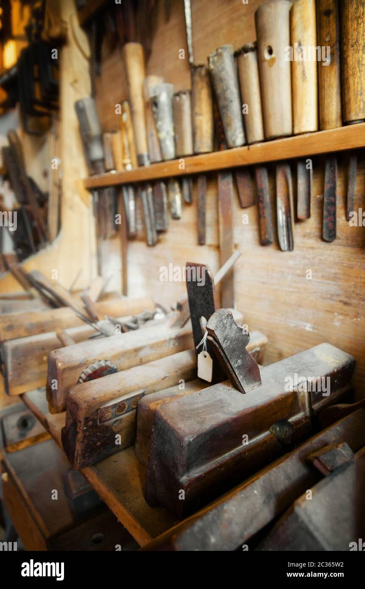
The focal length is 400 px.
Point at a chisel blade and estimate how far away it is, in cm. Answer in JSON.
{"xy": [330, 199], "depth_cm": 44.5}
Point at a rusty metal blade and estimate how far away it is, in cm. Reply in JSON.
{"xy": [285, 207], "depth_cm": 48.2}
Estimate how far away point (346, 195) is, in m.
0.44
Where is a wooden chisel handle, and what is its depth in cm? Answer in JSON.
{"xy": [136, 96], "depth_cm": 64.3}
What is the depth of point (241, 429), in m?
0.33
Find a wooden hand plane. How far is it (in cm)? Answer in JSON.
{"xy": [239, 426], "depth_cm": 33.1}
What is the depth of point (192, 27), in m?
0.59
